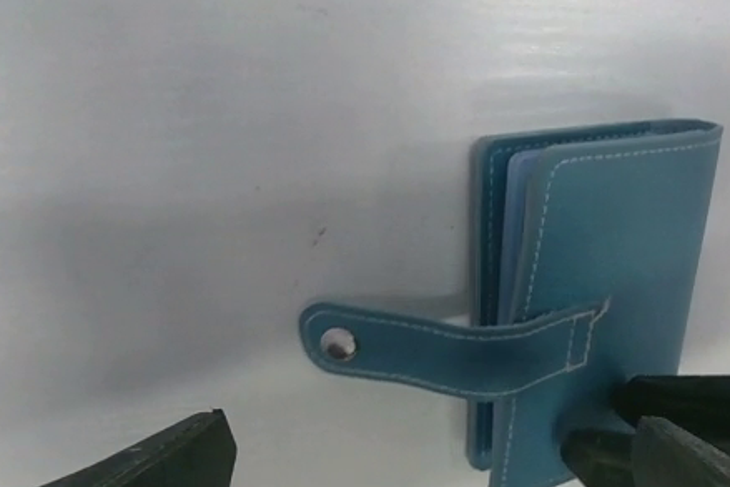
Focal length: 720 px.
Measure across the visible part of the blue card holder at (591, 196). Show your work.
Real size ≈ 10.7 cm
Opposite edges: (439, 391), (707, 123)
Apparent size = √((707 − 439)² + (391 − 123)²) = 379 px
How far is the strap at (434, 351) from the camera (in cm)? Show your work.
Real size ≈ 7.6 cm
Opposite edges: (306, 351), (589, 351)
Apparent size = 589 − 306 = 283 px
Depth = focal length × real size / apparent size = 720 × 7.6 / 283 = 19.3 cm
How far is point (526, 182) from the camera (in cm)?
17.8
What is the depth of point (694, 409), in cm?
19.1
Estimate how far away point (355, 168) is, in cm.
17.5
